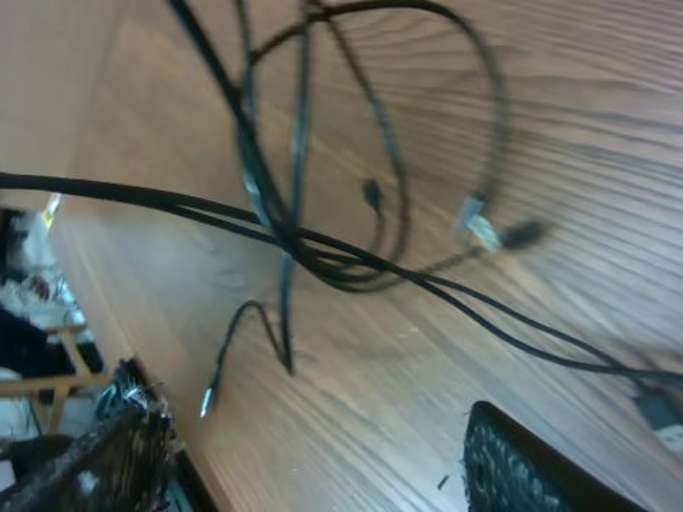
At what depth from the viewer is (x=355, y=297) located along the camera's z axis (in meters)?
0.38

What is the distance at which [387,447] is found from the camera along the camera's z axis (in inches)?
13.58

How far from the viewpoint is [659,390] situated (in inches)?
9.80

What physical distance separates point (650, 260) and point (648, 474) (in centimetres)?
11.3

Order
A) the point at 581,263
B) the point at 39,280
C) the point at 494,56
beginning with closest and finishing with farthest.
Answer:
the point at 581,263, the point at 494,56, the point at 39,280

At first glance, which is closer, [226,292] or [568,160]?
[568,160]

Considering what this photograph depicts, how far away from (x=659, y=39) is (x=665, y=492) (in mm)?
246

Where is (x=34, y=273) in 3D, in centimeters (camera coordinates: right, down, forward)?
(-201.8, 11.7, 294.0)

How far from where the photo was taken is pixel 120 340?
0.61m

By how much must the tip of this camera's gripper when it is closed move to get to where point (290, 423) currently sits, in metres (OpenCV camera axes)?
(-0.041, 0.113, 0.312)

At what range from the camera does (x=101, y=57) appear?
75.1cm

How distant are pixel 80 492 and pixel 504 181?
0.30 metres

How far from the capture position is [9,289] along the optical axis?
2.92 metres

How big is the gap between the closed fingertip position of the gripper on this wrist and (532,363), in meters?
0.23

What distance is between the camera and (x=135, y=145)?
646mm

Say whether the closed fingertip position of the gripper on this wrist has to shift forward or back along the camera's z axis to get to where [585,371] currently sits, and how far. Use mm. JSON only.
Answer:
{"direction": "forward", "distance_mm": 176}

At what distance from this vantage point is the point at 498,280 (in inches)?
12.10

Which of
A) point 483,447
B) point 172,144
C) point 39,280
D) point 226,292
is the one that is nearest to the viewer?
point 483,447

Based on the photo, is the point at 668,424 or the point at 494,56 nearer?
the point at 668,424

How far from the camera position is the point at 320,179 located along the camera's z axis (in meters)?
0.41

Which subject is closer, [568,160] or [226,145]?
[568,160]

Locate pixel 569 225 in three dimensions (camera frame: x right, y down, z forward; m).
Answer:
(0.138, -0.019, 0.284)

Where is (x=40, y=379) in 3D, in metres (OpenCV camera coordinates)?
(-1.199, 0.491, 1.782)

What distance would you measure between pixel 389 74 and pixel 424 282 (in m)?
0.17

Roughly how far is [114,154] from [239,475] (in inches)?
19.97

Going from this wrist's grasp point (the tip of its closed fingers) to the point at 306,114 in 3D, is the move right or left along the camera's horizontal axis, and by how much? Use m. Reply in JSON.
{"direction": "left", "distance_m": 0.029}

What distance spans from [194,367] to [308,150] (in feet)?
0.88
